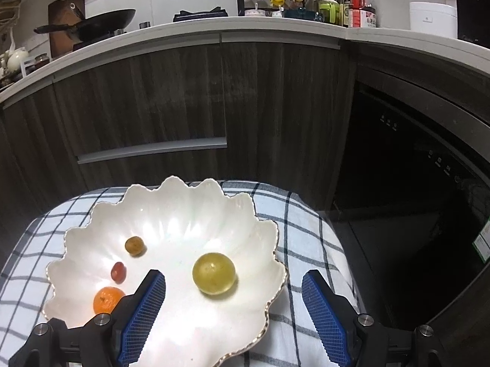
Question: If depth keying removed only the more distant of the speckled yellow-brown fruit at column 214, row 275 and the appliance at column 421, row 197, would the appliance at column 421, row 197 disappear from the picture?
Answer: Yes

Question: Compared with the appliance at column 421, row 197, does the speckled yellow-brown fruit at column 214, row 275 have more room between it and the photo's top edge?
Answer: Yes

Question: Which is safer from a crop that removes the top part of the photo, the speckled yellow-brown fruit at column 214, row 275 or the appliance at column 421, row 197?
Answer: The speckled yellow-brown fruit

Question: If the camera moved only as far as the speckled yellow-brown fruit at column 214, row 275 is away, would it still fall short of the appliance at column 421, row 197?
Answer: Yes

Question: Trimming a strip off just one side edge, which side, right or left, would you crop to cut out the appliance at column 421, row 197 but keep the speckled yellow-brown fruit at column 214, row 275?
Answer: Right

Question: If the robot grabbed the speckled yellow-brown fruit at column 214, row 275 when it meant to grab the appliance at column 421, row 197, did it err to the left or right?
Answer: Left

